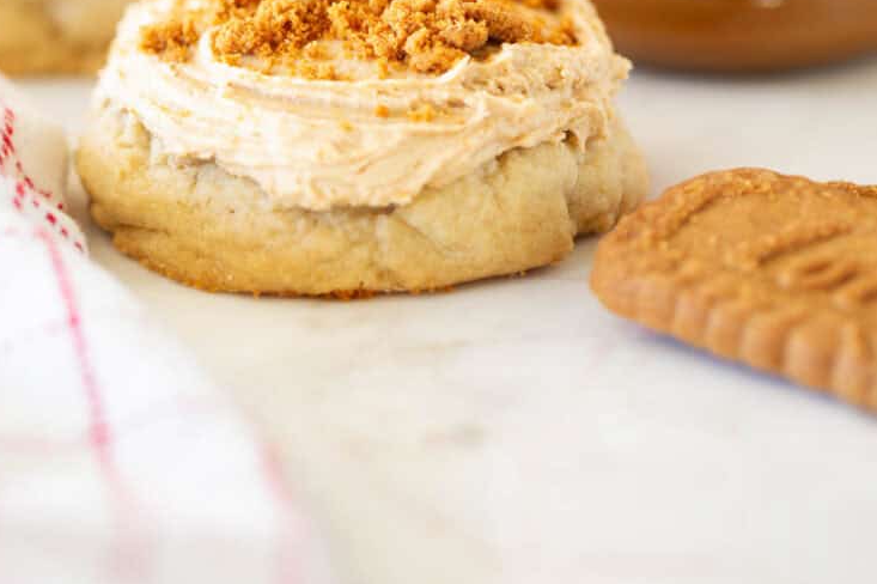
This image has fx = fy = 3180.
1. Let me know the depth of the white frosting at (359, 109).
0.436 m.
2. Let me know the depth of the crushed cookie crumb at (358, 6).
0.453 m.
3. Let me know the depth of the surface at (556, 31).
0.458 m.
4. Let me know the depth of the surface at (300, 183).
0.433 m.
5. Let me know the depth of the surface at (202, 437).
0.390 m.
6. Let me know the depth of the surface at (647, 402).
0.420 m.
